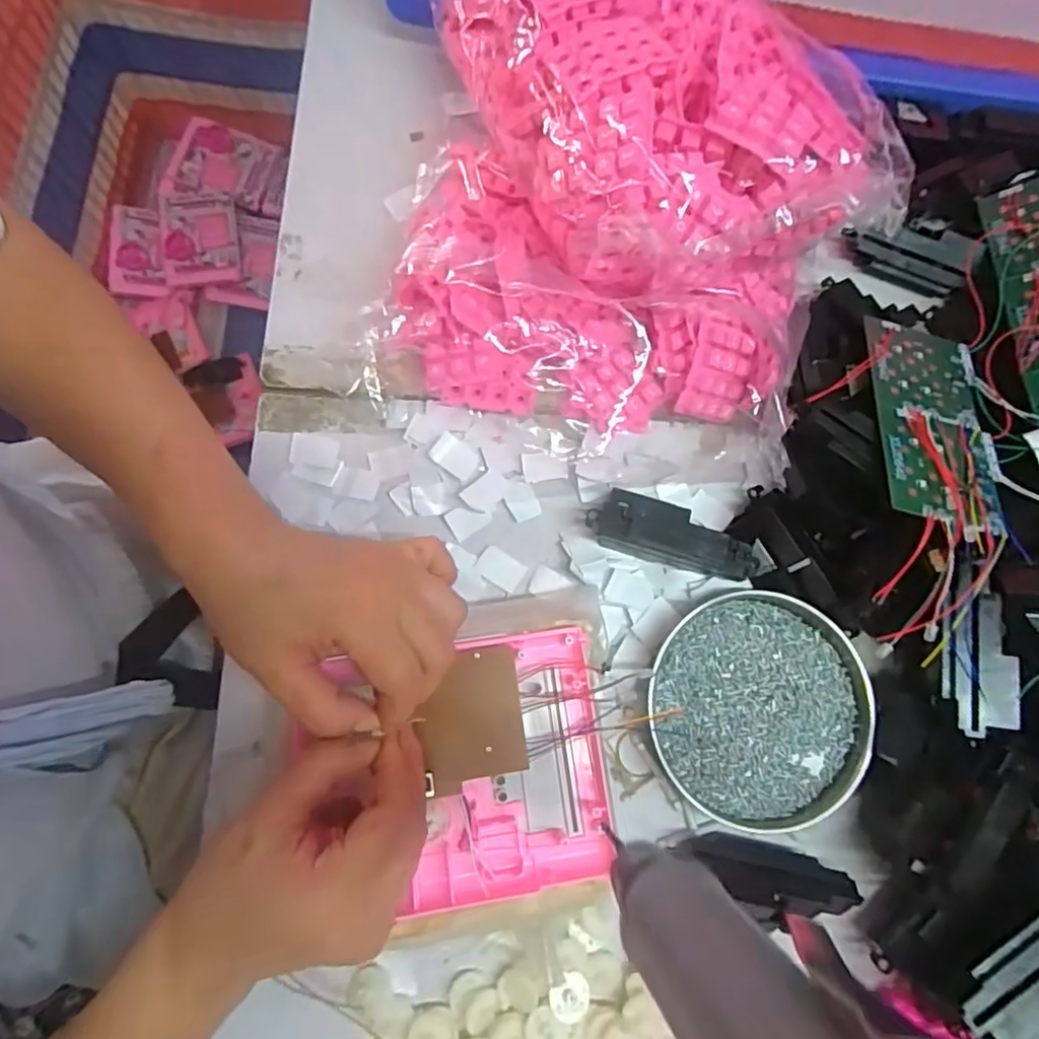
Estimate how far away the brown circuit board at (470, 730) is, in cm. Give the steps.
Edges: (459, 650), (476, 779)
Actual span ≈ 7.3 cm
Span in pixels = sqrt((476 - 459)^2 + (779 - 650)^2) = 130 px
Focal length ≈ 620 px
Depth = focal length * actual span / span in pixels = 620 * 7.3 / 130 = 34.8 cm
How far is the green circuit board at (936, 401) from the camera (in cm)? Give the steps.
Edges: (934, 335), (968, 541)
Actual span ≈ 12.3 cm
Span in pixels = sqrt((968 - 934)^2 + (541 - 335)^2) = 209 px
Depth = focal length * actual span / span in pixels = 620 * 12.3 / 209 = 36.5 cm
